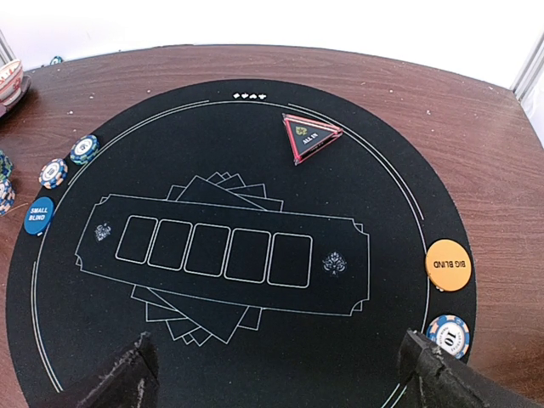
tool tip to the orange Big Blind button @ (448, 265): 20 centimeters
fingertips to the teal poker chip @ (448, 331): 18 centimeters
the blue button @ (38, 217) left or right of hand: left
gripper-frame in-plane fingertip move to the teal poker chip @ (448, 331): right 14 centimeters and down 9 centimeters
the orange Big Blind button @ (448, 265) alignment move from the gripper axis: right 15 centimeters and down 5 centimeters
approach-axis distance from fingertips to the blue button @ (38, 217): 16 centimeters
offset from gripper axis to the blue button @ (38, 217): left 27 centimeters and down 3 centimeters
